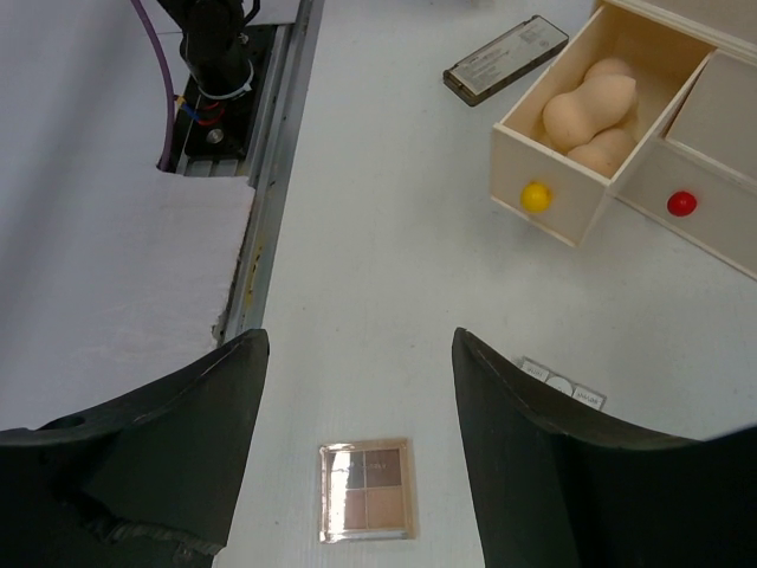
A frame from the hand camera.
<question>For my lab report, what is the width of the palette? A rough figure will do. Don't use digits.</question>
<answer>sixty-seven millimetres</answer>
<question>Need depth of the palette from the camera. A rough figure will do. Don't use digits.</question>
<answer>three hundred thirty-nine millimetres</answer>
